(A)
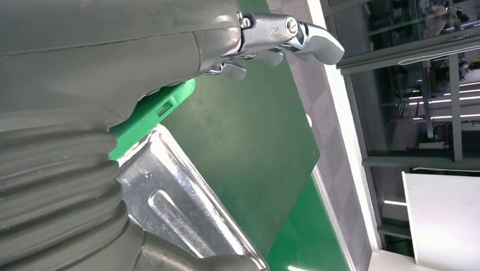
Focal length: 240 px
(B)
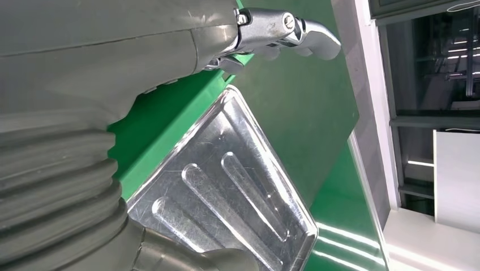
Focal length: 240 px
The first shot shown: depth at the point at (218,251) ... 0.332 metres.
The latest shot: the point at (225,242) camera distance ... 0.272 metres.
